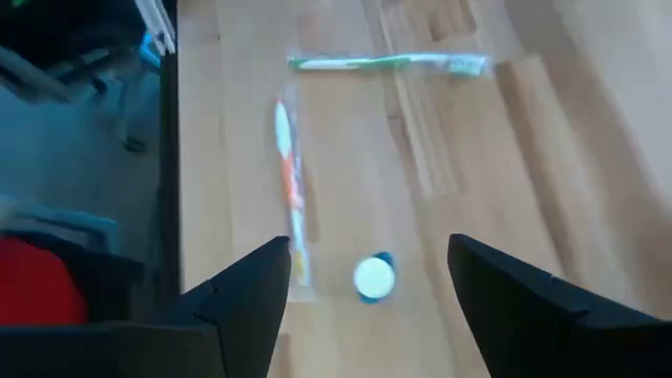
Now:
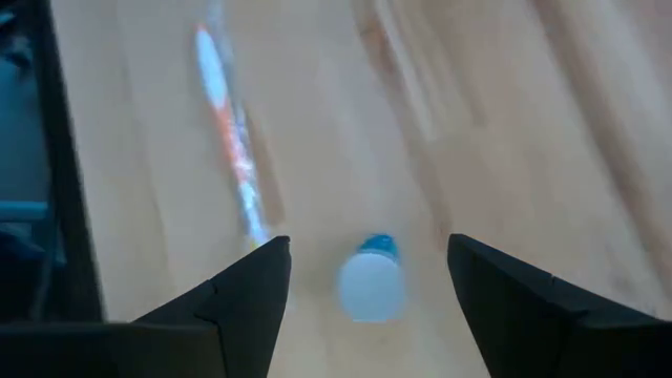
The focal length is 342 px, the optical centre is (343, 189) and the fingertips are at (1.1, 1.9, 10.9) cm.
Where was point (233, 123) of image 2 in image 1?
[293, 168]
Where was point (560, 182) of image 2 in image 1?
[514, 237]
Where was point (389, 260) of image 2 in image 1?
[389, 267]
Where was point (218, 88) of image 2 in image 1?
[286, 144]
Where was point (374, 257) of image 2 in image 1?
[379, 261]
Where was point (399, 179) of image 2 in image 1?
[403, 221]
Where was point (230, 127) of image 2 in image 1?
[292, 171]
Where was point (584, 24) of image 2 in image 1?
[541, 132]
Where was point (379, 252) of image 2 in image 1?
[383, 261]
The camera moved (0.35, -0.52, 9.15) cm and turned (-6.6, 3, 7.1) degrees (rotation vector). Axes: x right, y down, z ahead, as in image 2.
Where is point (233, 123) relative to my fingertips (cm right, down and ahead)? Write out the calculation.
In image 1: (293, 168)
Lens distortion: small
With the camera's turn undone = (293, 168) rotated by (6.6, -3, -7.1) degrees = (269, 135)
Parallax in x = 269 - 233 = 36 px
Pixels from centre = 269 - 343 = -74 px
Depth = (focal length × move right - pixels from centre × move ahead) / parallax = (342 × 0.35 - (-74) × 9.15) / 36 = (119.7 - (-677.1)) / 36 = 796.8 / 36 = 22.1 cm
Right of the camera = (x - centre x) × depth / focal length = (233 - 343) × 22.1 / 342 = -7.1 cm
Down from the camera = (y - centre y) × depth / focal length = (123 - 189) × 22.1 / 342 = -4.3 cm
Offset = (right, down, depth) - fingertips = (-7.1, -4.3, 22.1) - (1.1, 1.9, 10.9) = (-8.2, -6.2, 11.2) cm
Between the fingers? no
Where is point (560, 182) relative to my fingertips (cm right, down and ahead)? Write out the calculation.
In image 1: (514, 237)
Lens distortion: small
With the camera's turn undone = (514, 237) rotated by (6.6, -3, -7.1) degrees = (493, 177)
Parallax in x = 493 - 560 = -67 px
Pixels from centre = 493 - 343 = 150 px
Depth = (focal length × move right - pixels from centre × move ahead) / parallax = (342 × 0.35 - 150 × 9.15) / (-67) = (119.7 - 1372.5) / (-67) = -1252.8 / (-67) = 18.7 cm
Right of the camera = (x - centre x) × depth / focal length = (560 - 343) × 18.7 / 342 = 11.9 cm
Down from the camera = (y - centre y) × depth / focal length = (182 - 189) × 18.7 / 342 = -0.4 cm
Offset = (right, down, depth) - fingertips = (11.9, -0.4, 18.7) - (1.1, 1.9, 10.9) = (10.8, -2.3, 7.8) cm
Between the fingers? no
